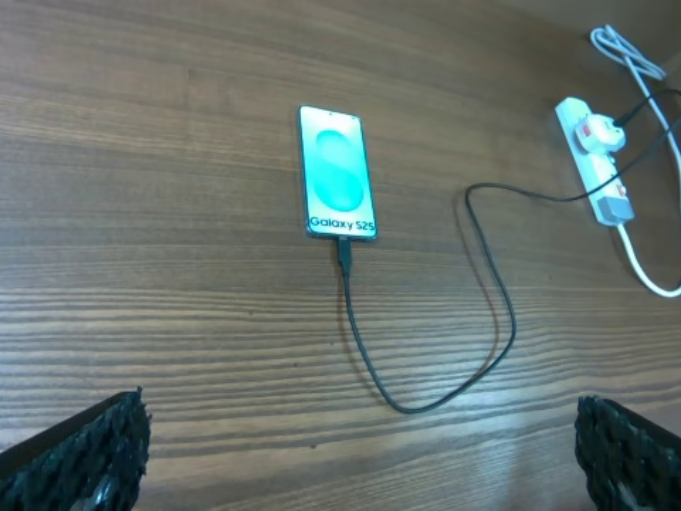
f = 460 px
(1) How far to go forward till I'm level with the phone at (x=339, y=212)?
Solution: 33.4 centimeters
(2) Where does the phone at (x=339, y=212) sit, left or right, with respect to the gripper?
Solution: left
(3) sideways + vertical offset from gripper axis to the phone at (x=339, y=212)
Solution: 2.9 centimeters to the left / 8.0 centimeters down
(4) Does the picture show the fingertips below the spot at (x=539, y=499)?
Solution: no
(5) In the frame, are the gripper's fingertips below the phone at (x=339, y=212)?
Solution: yes
